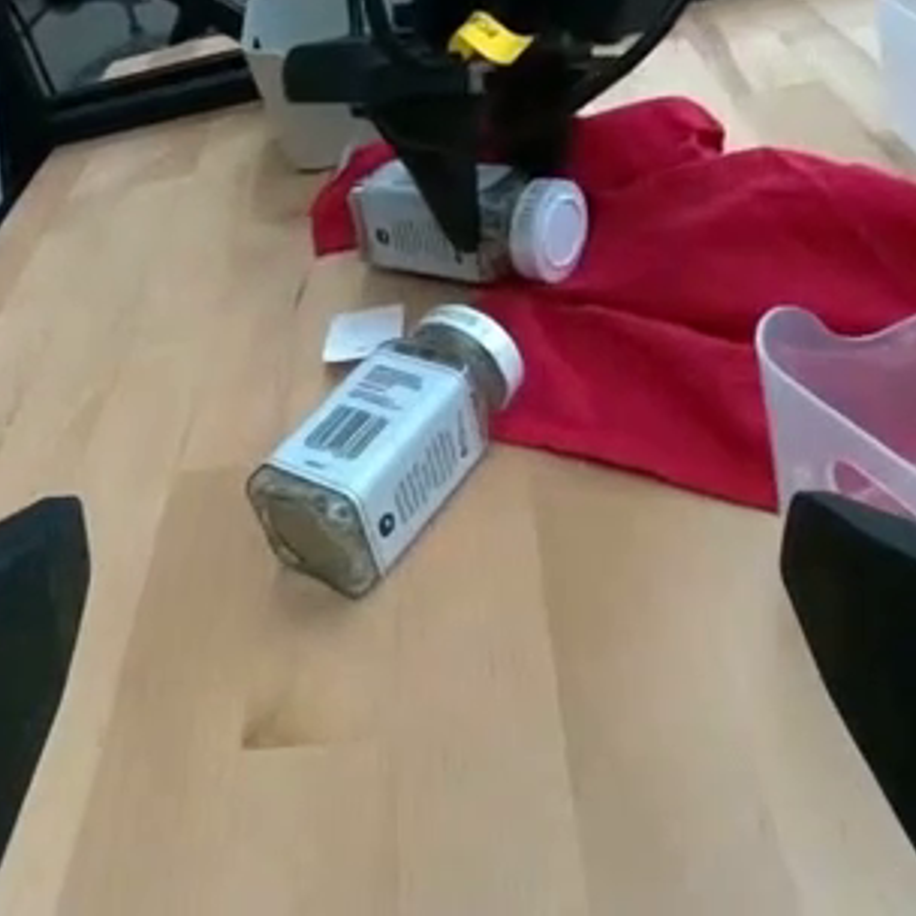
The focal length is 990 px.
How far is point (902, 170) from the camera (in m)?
0.442
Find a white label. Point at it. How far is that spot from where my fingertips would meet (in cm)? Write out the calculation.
Where the fingertips would meet: pixel (439, 542), depth: about 10.9 cm
White label: pixel (387, 444), depth: about 31.9 cm
Ahead = object depth - fingertip depth = 31.9 - 10.9 = 21.0 cm
Right of the fingertips: about 0.3 cm
Down from the fingertips: about 0.4 cm
Distance = sqrt(ahead^2 + right^2 + down^2) = sqrt(21.0^2 + 0.3^2 + 0.4^2) = 21.0 cm
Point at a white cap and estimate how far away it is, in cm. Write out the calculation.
Pixel: (546, 212)
Edge pixels: (546, 179), (546, 281)
Span in the image = 281 - 179 = 102 px
True span: about 4.3 cm
Distance = focal length * true span / span in the image = 990 * 4.3 / 102 = 41.7 cm
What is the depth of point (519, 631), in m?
0.301
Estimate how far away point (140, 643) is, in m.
0.335
